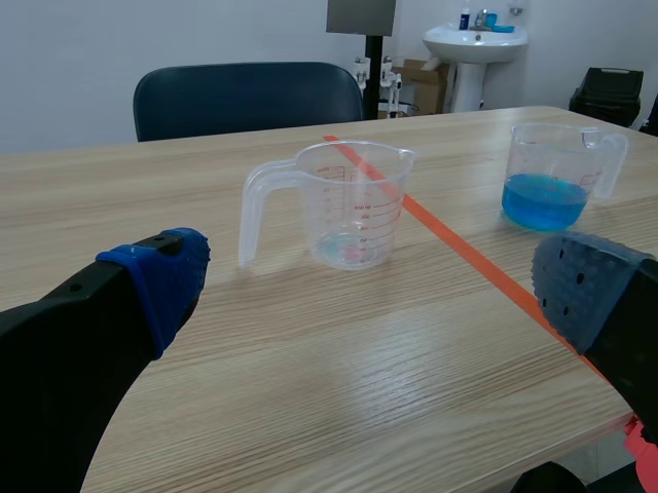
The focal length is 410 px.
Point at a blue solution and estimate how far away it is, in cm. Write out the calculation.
Pixel: (542, 202)
Edge pixels: (504, 190), (579, 215)
Apparent size = sqrt((579 - 504)^2 + (215 - 190)^2) = 79 px
Actual size ≈ 7.3 cm
Depth = focal length * actual size / apparent size = 410 * 7.3 / 79 = 37.9 cm
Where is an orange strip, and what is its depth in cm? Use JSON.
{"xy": [510, 288], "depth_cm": 32.5}
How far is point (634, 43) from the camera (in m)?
2.213
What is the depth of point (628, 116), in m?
2.103
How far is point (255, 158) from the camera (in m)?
0.557
